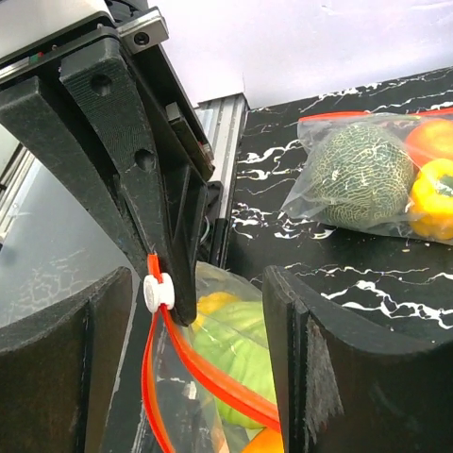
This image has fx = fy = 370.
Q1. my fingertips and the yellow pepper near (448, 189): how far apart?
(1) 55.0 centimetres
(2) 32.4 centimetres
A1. 2

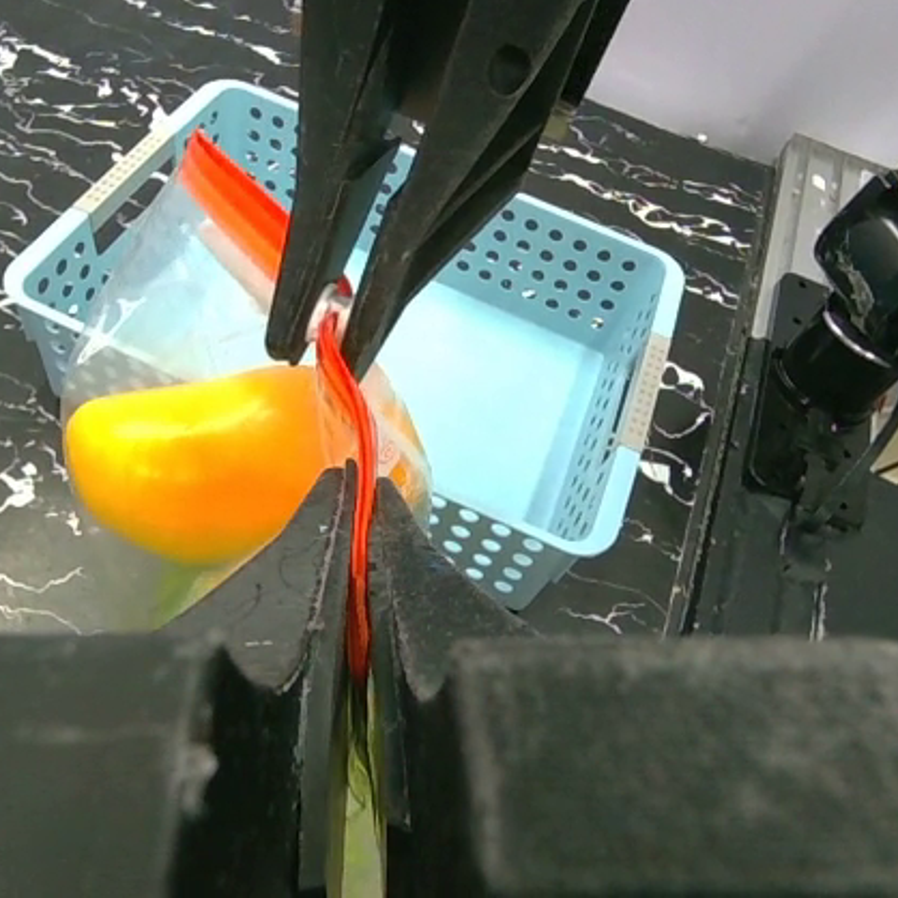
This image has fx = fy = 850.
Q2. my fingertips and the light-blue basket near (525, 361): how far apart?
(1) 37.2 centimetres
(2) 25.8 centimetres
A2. 1

